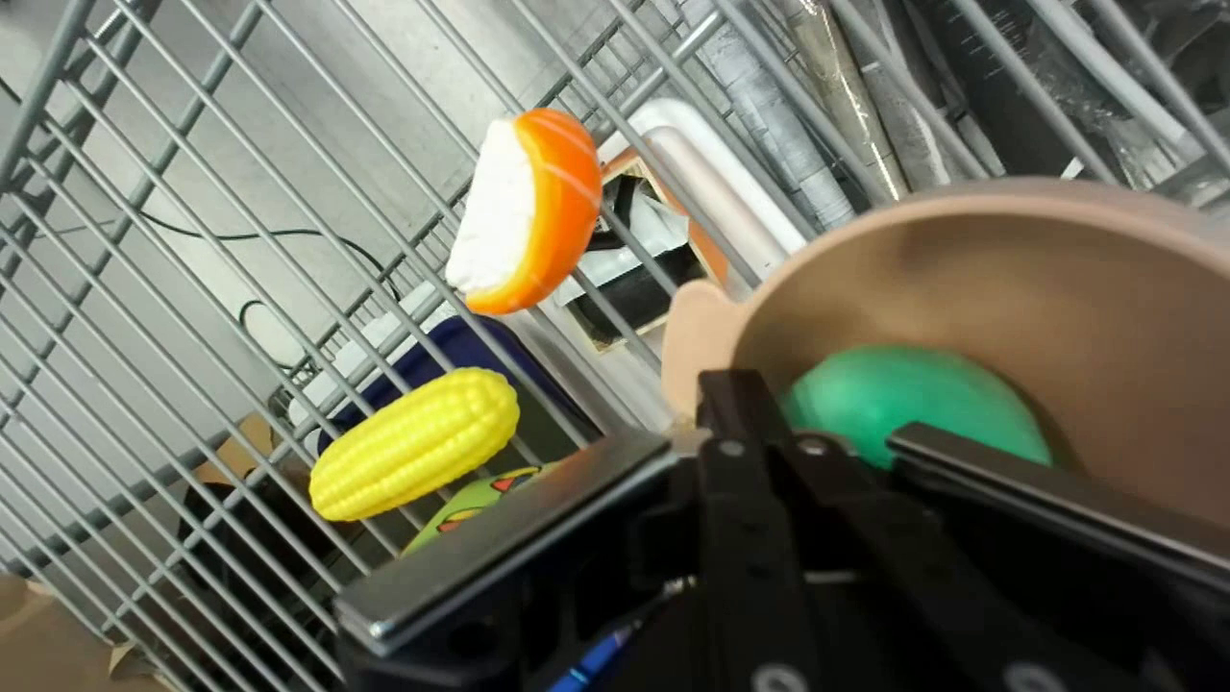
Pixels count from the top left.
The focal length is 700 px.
What distance separates the yellow corn @ (429, 438) from the camera (millimetres)? Format: JSON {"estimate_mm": 212}
Tell me the width of the yellow corn @ (429, 438) in the real world. (in millimetres) Format: JSON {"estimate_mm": 30}
